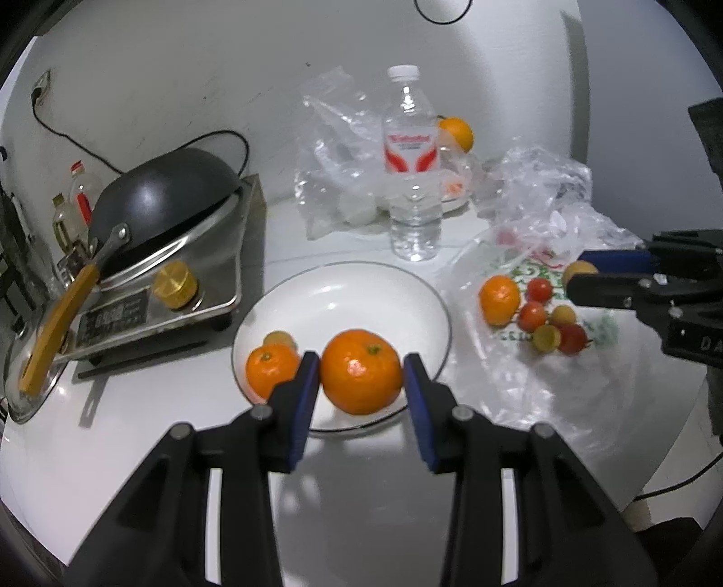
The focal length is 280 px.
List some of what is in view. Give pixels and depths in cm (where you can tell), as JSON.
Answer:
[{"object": "small yellowish fruit", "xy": [280, 337]}, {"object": "white plate", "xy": [384, 289], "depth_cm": 26.6}, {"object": "plastic bag", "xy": [519, 361], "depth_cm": 19.8}]

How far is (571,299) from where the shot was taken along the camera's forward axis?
11.9cm

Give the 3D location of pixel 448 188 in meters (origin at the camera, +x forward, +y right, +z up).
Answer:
(0.381, 0.135, 0.155)

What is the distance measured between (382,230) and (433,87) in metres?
0.42

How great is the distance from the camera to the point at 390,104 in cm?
23.5

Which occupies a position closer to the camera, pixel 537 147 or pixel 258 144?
pixel 537 147

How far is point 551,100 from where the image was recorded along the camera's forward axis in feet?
1.77

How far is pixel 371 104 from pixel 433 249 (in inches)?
16.03

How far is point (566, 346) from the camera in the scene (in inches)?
7.28

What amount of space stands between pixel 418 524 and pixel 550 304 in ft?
0.79

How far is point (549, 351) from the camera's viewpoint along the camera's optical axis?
0.19 m

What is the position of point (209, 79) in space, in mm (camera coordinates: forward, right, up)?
(384, -312, 443)

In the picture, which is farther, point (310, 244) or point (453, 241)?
point (310, 244)

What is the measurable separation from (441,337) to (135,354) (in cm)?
33.2

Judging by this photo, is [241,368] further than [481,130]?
No

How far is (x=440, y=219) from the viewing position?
313mm

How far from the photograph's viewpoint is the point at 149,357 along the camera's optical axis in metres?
0.25

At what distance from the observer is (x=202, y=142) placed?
463mm
